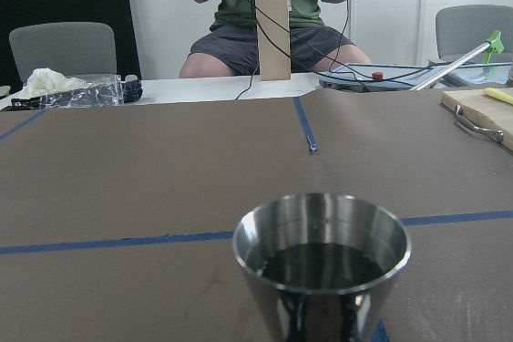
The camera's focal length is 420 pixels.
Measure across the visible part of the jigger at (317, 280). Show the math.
Physical size ≈ 3.8 cm
Endpoints: (246, 280), (394, 280)
Apparent size = 394 - 246 = 148 px
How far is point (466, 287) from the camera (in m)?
0.263
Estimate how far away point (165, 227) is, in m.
0.341
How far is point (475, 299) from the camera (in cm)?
25.3
